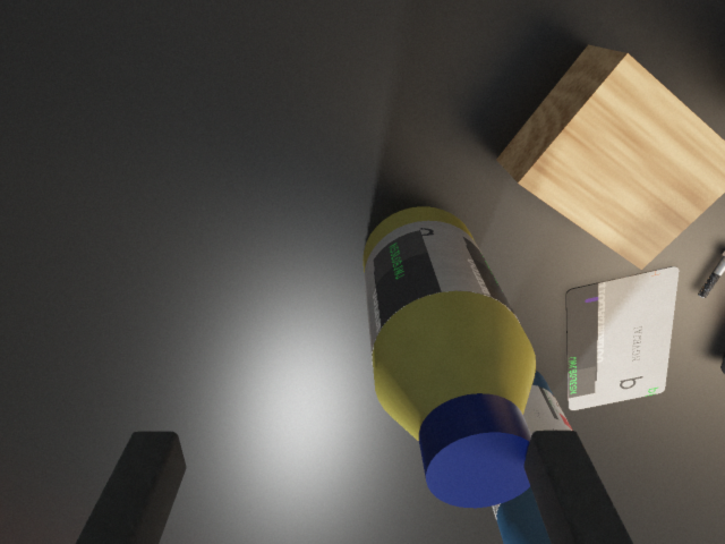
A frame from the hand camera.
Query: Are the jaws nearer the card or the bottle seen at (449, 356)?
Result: the bottle
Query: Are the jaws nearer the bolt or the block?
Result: the block
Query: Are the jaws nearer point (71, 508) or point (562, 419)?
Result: point (562, 419)
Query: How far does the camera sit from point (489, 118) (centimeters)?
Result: about 19.0 centimetres
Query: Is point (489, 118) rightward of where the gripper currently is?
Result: yes
